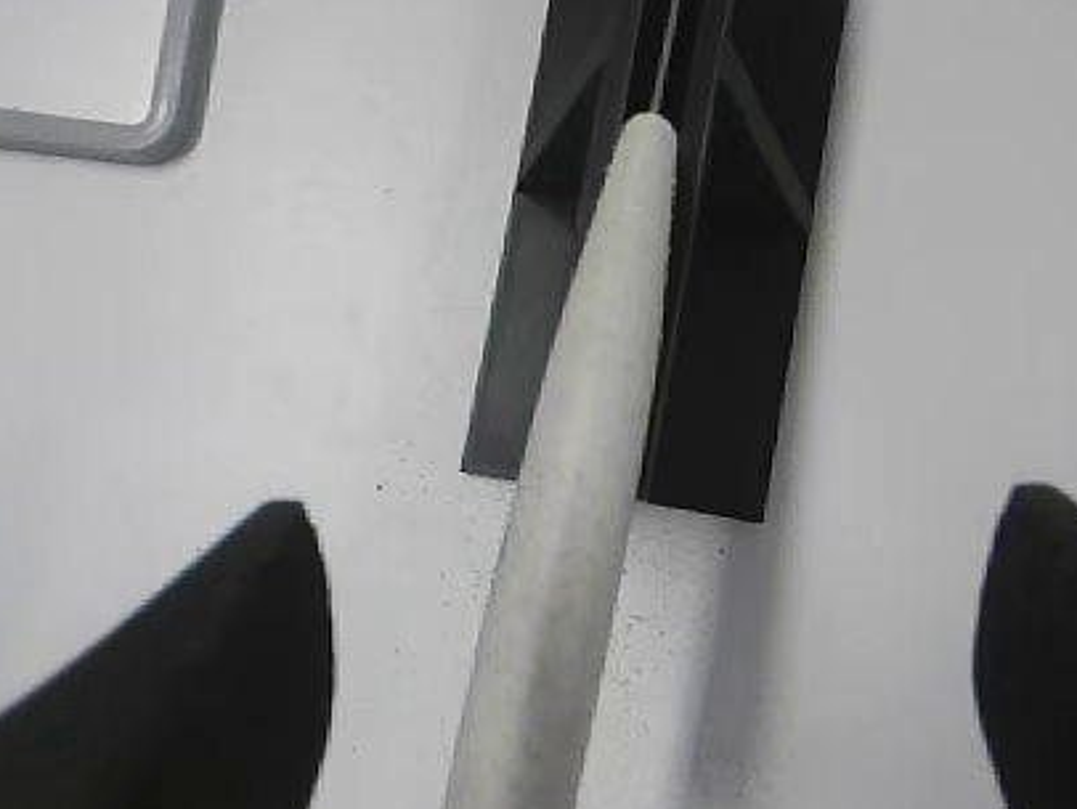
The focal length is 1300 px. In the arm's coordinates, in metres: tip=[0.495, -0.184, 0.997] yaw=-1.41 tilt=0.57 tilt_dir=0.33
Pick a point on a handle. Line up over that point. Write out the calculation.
Handle: at (569, 537)
Going straight down, the gripper lands at: (738, 536)
Error right in the image ~ -0.020 m
Error up in the image ~ 0.004 m
Image right, in the arm's axes = (cos(yaw), sin(yaw)) = (cos(-1.41), sin(-1.41)) = (0.160, -0.987)
Image up, in the arm's axes = (-sin(yaw), cos(yaw)) = (0.987, 0.160)
Move = error right * image right + error up * image up = -0.020 * (0.160, -0.987) + 0.004 * (0.987, 0.160) = (0.001, 0.020) m
Goal = tip + move = (0.495, -0.184) + (0.001, 0.020) = (0.496, -0.164) m
Distance to move = sqrt(0.001**2 + 0.020**2) = 0.02002 m
Lined up already (within 0.02 m)? 0.02002 >= 0.02, so no
